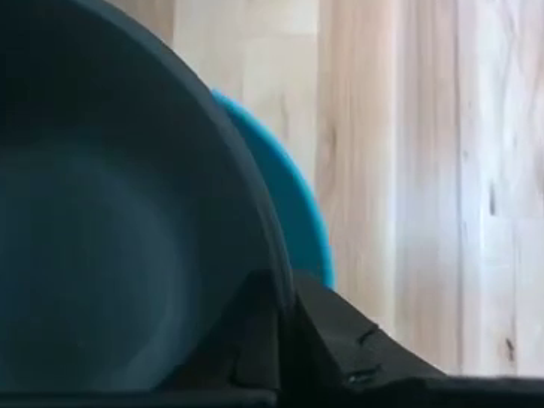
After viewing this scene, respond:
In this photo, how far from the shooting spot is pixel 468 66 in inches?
11.02

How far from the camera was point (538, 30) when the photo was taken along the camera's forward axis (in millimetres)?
280

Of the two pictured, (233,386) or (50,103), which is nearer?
(233,386)

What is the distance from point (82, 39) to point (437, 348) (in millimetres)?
236

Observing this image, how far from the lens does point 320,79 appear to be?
28.4cm

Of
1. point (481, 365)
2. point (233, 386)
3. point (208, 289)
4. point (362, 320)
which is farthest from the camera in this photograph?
point (481, 365)

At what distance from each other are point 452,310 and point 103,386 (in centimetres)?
19.6

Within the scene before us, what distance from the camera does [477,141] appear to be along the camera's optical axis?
276 millimetres

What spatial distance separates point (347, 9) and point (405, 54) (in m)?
0.04

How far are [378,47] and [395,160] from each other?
0.07m

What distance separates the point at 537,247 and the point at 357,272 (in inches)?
3.66

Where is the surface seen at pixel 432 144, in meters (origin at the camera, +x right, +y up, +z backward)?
(0.087, 0.033, -0.277)

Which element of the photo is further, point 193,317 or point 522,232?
point 522,232

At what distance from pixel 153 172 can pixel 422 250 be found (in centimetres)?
18.7

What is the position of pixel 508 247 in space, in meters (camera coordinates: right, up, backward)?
(0.124, -0.023, -0.269)

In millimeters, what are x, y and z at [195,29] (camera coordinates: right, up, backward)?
(-47, 107, -292)

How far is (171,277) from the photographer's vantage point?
13.1 cm

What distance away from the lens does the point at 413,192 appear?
275 mm

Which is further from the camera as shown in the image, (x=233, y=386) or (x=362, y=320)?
(x=362, y=320)

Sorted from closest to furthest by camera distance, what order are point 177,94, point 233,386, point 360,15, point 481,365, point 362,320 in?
point 233,386, point 362,320, point 177,94, point 481,365, point 360,15

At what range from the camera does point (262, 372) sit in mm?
63

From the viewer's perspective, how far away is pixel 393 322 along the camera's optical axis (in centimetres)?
26.9

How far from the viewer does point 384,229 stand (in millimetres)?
274
